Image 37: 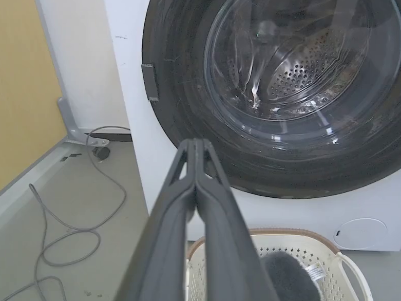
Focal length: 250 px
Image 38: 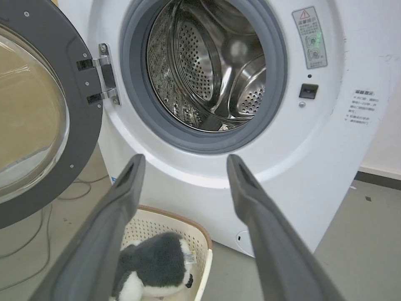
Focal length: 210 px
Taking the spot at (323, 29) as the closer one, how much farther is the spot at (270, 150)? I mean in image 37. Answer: approx. 0.094 metres
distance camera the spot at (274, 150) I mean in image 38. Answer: approx. 0.398 metres
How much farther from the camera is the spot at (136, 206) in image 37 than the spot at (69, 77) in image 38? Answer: 0.465 metres
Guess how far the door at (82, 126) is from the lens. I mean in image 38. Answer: approx. 0.437 metres
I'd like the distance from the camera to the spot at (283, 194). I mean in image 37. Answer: approx. 0.498 metres
